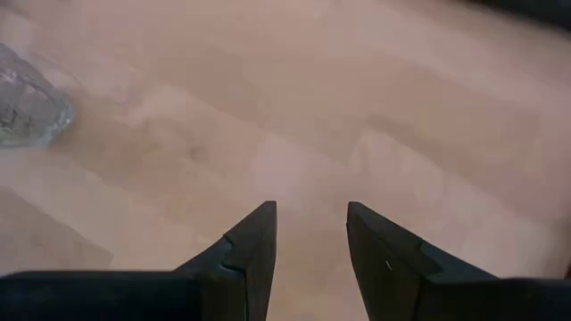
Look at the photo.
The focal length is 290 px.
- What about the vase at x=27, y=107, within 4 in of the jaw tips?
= No.
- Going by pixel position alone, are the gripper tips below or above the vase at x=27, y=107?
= Below.
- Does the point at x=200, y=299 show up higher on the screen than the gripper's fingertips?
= No.
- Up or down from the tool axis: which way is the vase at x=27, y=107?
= Up.
